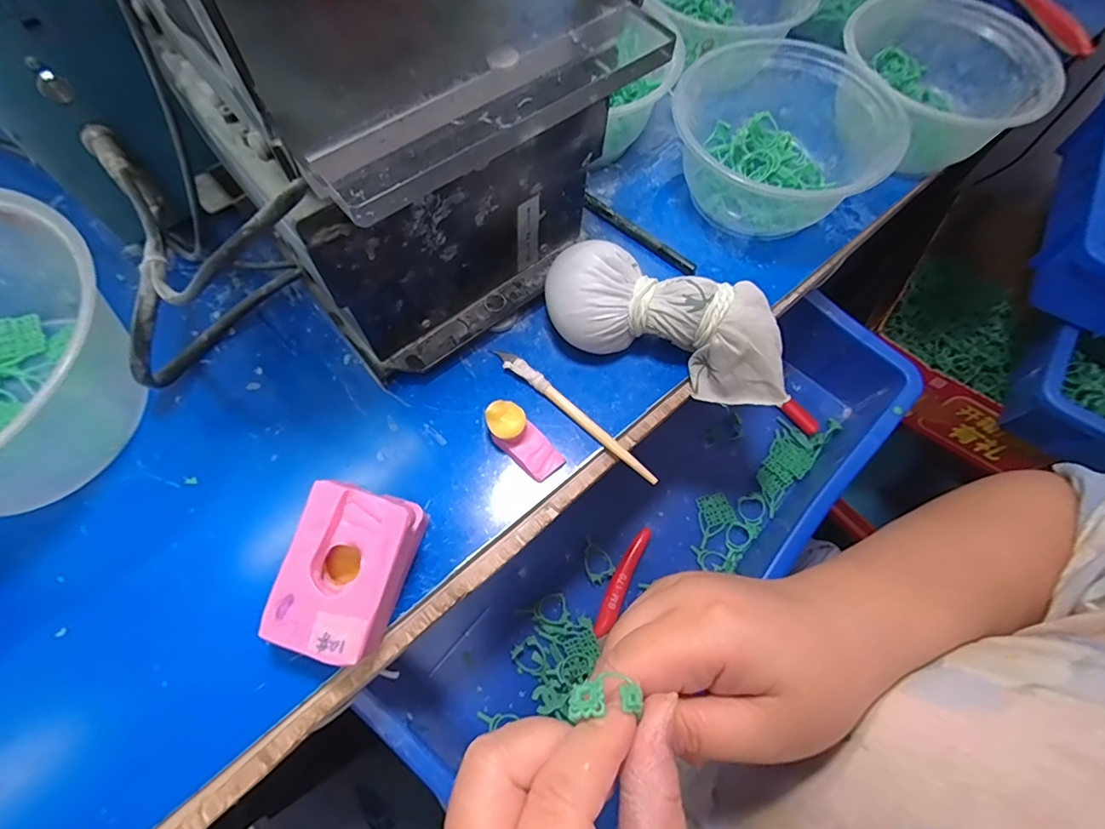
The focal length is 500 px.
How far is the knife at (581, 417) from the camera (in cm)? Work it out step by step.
Edge pixels: (497, 352), (658, 480)
Physical size parallel to the image plane: about 11.6 cm
Size in the image = sqrt((658 - 497)^2 + (480 - 352)^2) = 206 px
Distance from the camera = focal length * physical size / size in the image = 500 * 11.6 / 206 = 28.2 cm
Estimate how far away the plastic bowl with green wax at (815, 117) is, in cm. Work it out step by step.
Edge pixels: (678, 135), (911, 135)
Physical size parallel to the image plane: about 15.4 cm
Size in the image = 911 - 678 = 233 px
Distance from the camera = focal length * physical size / size in the image = 500 * 15.4 / 233 = 33.0 cm
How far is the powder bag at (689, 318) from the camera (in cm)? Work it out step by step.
Edge pixels: (544, 293), (783, 361)
Physical size parallel to the image plane: about 14.0 cm
Size in the image = sqrt((783 - 544)^2 + (361 - 293)^2) = 248 px
Distance from the camera = focal length * physical size / size in the image = 500 * 14.0 / 248 = 28.2 cm
